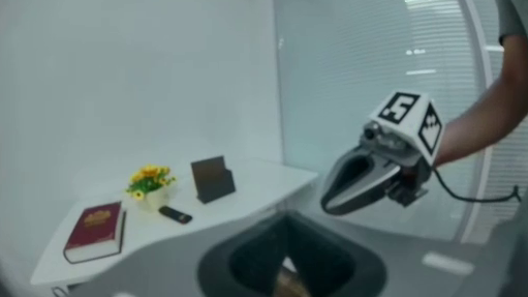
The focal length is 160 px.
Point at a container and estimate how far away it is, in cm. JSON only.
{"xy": [213, 178], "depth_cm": 59.5}
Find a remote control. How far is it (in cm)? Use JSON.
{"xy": [173, 213], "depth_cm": 43.8}
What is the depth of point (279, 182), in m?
0.76
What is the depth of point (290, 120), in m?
1.00
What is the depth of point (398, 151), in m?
0.17
